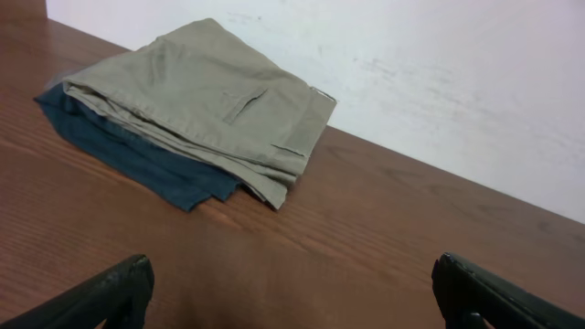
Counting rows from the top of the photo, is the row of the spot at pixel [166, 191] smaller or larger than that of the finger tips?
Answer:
smaller
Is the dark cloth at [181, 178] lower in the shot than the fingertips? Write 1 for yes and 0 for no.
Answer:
0
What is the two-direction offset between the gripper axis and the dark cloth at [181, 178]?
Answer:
12.1 cm left, 8.1 cm down
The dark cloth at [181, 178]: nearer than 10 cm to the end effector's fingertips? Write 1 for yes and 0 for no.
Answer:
0
